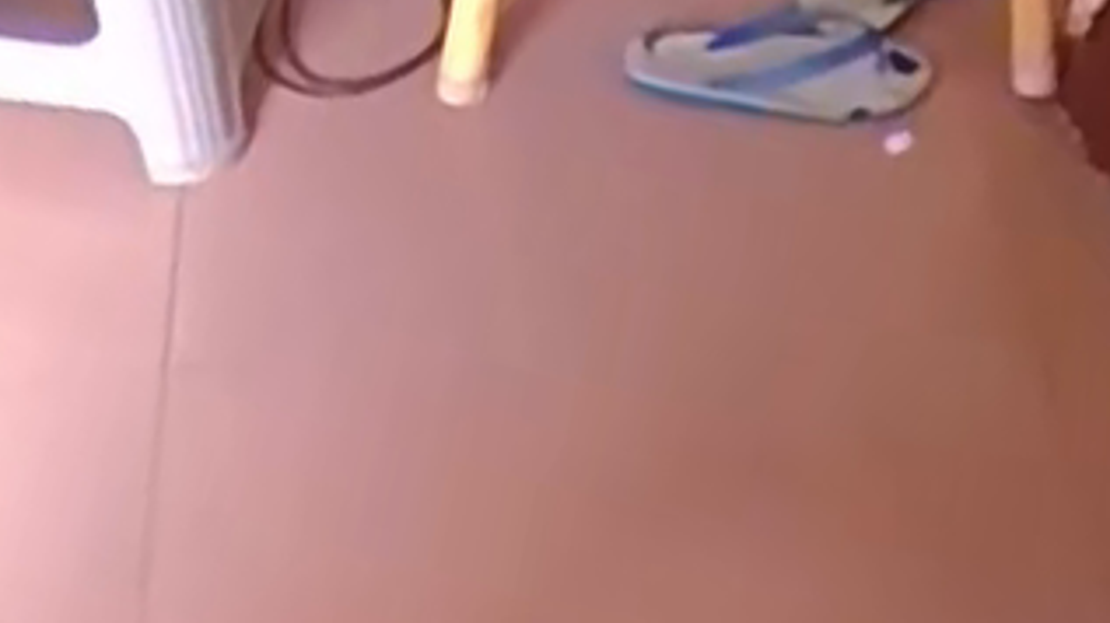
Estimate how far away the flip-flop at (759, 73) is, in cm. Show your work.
Opposite edges: (631, 42), (931, 83)
True size ~ 24.1 cm
Size in the image = sqrt((931 - 631)**2 + (83 - 42)**2) = 303 px
Focal length ~ 2000 px
Depth = focal length * true size / size in the image = 2000 * 24.1 / 303 = 159.1 cm
